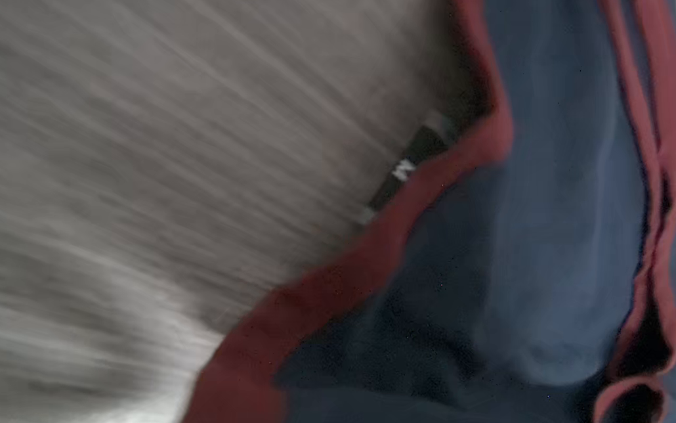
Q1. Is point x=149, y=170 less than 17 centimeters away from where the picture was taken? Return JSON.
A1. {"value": true}

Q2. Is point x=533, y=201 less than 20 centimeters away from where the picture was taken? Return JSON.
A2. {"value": true}

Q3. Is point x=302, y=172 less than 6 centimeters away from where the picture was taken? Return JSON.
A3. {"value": false}

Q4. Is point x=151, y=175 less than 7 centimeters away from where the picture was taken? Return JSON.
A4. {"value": false}

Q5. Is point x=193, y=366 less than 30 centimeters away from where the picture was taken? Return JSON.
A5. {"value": true}

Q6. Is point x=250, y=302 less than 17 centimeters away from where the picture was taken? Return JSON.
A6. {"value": true}

